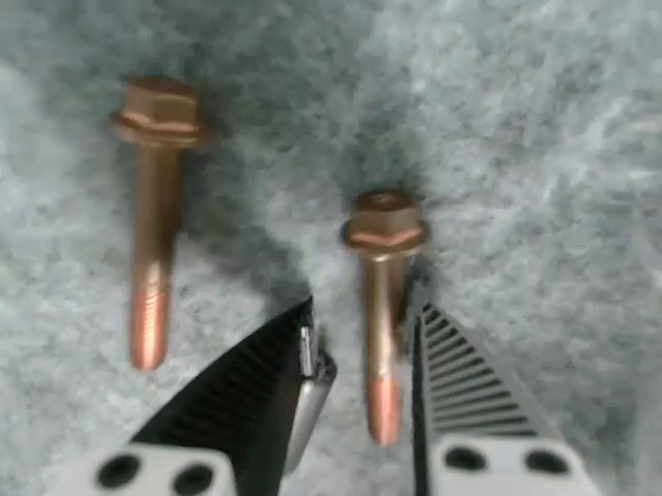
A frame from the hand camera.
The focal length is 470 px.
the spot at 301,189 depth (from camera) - 0.116 m
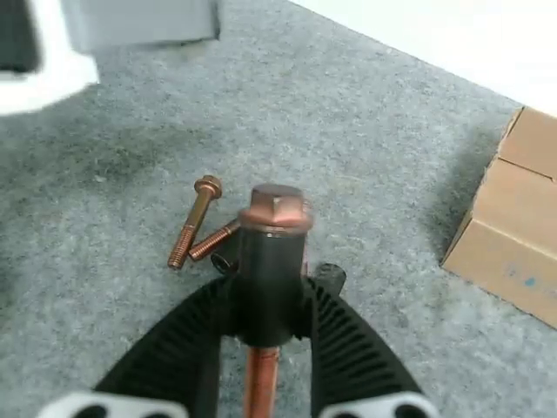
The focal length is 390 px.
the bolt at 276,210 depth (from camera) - 0.108 m
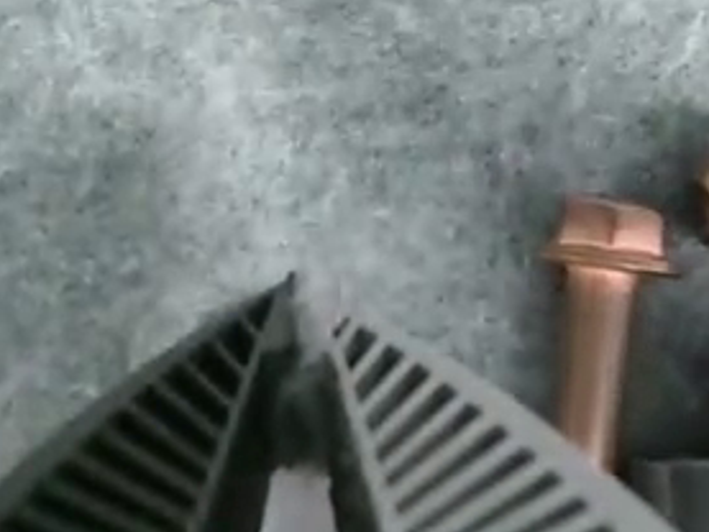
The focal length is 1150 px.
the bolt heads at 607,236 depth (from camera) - 0.155 m
